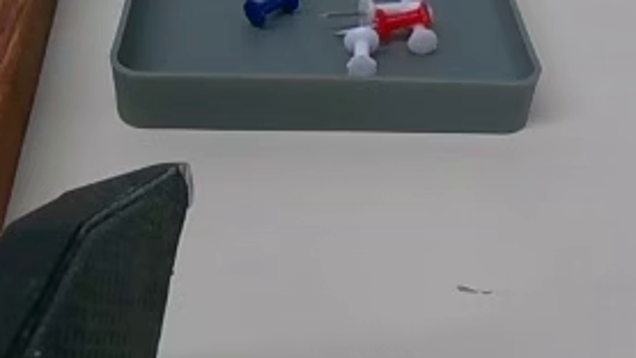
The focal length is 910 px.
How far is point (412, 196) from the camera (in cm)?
18.7
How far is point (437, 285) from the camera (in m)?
0.167
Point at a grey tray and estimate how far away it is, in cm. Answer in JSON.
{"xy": [191, 67], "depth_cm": 20.1}
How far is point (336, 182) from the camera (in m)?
0.187
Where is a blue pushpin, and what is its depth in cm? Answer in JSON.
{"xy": [283, 1], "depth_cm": 22.3}
